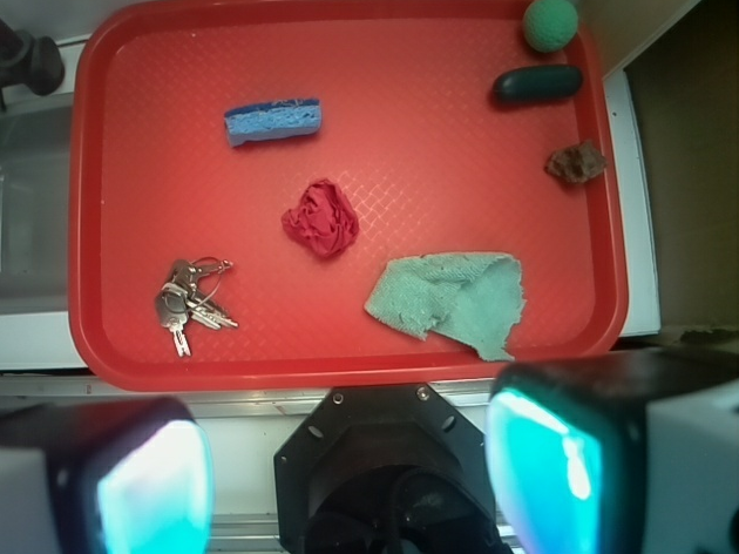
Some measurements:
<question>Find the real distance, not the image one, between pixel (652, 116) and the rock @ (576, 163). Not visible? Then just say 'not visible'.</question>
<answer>About 0.083 meters.</answer>
